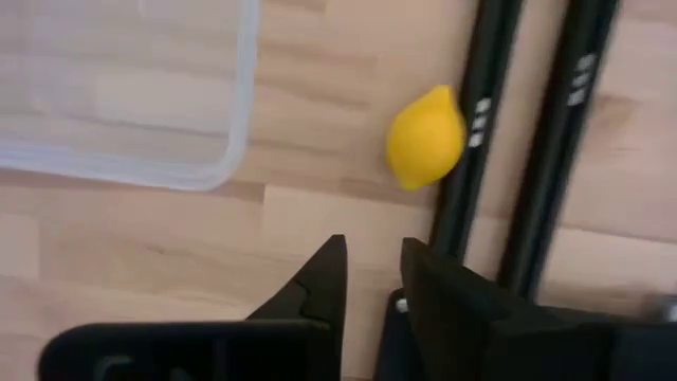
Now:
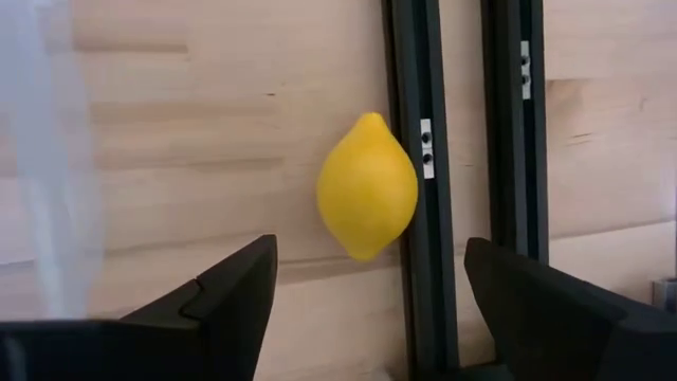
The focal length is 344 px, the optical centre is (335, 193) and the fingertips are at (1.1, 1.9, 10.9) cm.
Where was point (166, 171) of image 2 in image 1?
[288, 94]
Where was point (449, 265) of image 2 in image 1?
[470, 217]
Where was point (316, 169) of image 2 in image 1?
[391, 119]
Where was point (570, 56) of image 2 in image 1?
[628, 79]
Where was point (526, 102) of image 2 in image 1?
[571, 107]
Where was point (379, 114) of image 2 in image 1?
[448, 87]
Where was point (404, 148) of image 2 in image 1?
[463, 116]
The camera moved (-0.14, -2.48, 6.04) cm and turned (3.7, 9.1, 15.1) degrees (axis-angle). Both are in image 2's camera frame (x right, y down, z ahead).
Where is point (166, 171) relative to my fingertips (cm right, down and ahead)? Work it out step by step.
Match in image 1: (288, 94)
Lens distortion: small
Corrected for the turn = (288, 94) rotated by (-3.7, -9.1, -15.1) degrees = (210, 137)
Shift in x = 210 − 166 = 44 px
Pixels from centre = 210 − 335 = -125 px
Depth = (focal length × move right − pixels from centre × move ahead) / shift = (344 × (-0.14) − (-125) × 6.04) / 44 = (-48.16 − (-755)) / 44 = 706.84 / 44 = 16.1 cm
Right of the camera = (x − centre x) × depth / focal length = (166 − 335) × 16.1 / 344 = -7.9 cm
Down from the camera = (y − centre y) × depth / focal length = (171 − 193) × 16.1 / 344 = -1.0 cm
Offset = (right, down, depth) − fingertips = (-7.9, -1.0, 16.1) − (1.1, 1.9, 10.9) = (-9.0, -2.9, 5.2) cm
Between the fingers? no
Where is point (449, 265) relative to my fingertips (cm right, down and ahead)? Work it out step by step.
Match in image 1: (470, 217)
Lens distortion: small
Corrected for the turn = (470, 217) rotated by (-3.7, -9.1, -15.1) degrees = (415, 210)
Shift in y = 210 − 265 = -55 px
Pixels from centre = 210 − 193 = 17 px
Depth = (focal length × move down − pixels from centre × move ahead) / shift = (344 × (-2.48) − 17 × 6.04) / (-55) = (-853.12 − 102.68) / (-55) = -955.8 / (-55) = 17.4 cm
Right of the camera = (x − centre x) × depth / focal length = (449 − 335) × 17.4 / 344 = 5.8 cm
Down from the camera = (y − centre y) × depth / focal length = (265 − 193) × 17.4 / 344 = 3.6 cm
Offset = (right, down, depth) − fingertips = (5.8, 3.6, 17.4) − (1.1, 1.9, 10.9) = (4.7, 1.7, 6.5) cm
Between the fingers? no
